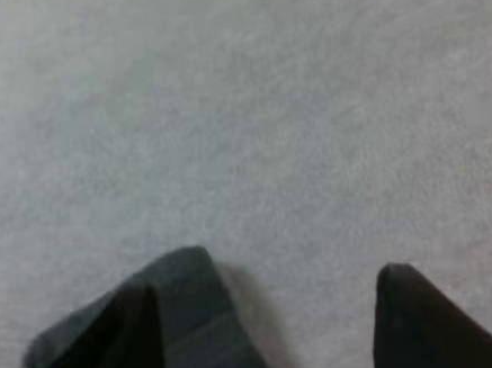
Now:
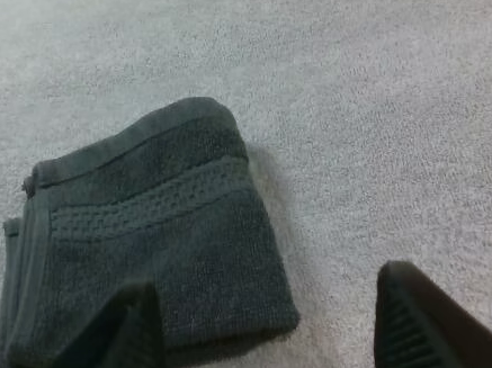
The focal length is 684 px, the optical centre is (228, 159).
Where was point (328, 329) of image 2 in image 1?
out of view
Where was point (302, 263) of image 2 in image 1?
out of view
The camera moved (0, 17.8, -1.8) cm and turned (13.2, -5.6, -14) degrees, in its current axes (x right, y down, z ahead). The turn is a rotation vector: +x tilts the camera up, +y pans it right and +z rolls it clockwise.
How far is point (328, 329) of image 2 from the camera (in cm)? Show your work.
Same point in image 1: out of view, so can't triangulate
Estimated depth: about 32.8 cm
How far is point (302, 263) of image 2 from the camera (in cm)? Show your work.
Same point in image 1: out of view, so can't triangulate
Estimated depth: about 35.6 cm
